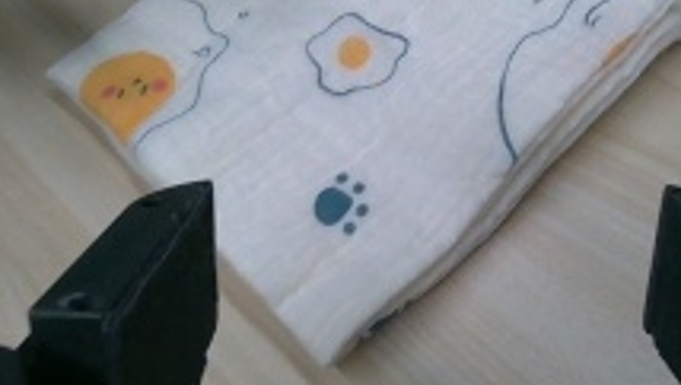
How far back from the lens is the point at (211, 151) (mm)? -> 192 millimetres
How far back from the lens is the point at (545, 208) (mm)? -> 181 millimetres
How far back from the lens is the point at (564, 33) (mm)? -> 187 millimetres
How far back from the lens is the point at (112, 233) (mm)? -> 82 millimetres
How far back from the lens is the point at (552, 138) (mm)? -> 177 millimetres
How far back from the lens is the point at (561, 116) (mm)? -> 175 millimetres
